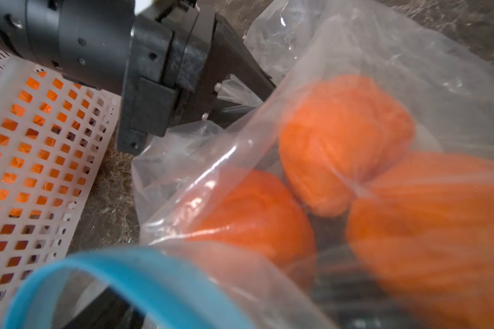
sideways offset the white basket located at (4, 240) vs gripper Looks like 17 cm left.
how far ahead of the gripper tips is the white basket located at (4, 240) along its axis About 4 cm, forward only.
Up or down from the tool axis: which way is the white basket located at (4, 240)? You'd move down.
